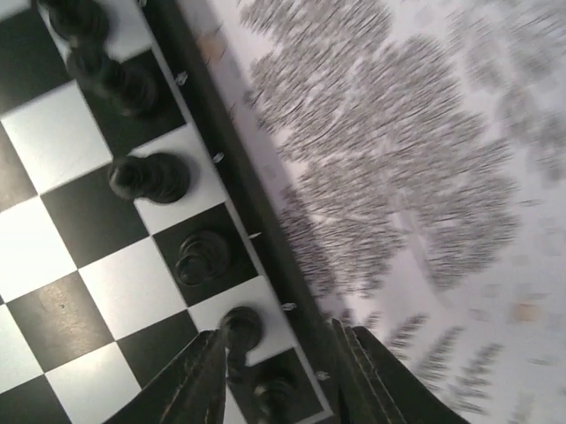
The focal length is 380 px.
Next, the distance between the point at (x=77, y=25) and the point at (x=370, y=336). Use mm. 134
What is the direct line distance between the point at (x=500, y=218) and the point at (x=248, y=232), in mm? 111
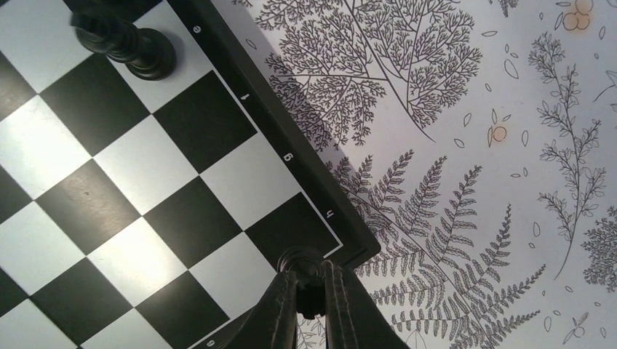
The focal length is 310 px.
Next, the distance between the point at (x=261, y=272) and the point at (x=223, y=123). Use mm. 69
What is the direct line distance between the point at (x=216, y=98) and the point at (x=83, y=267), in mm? 97
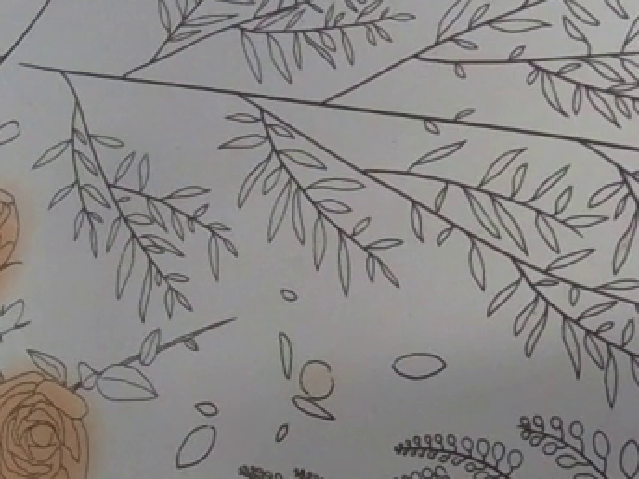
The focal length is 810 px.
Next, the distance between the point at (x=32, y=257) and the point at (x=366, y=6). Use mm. 74
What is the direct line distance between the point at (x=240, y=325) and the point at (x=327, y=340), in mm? 15
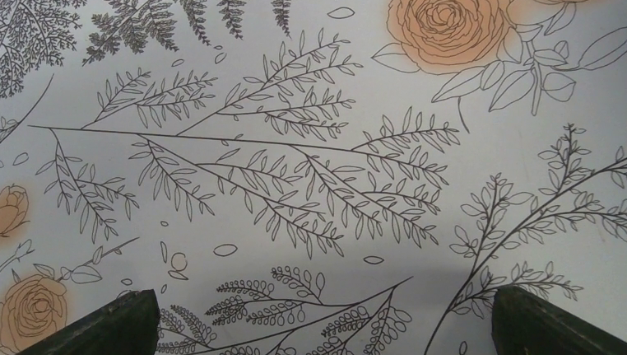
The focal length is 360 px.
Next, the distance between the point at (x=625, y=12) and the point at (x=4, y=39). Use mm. 230
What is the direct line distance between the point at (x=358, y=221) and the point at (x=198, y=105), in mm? 70
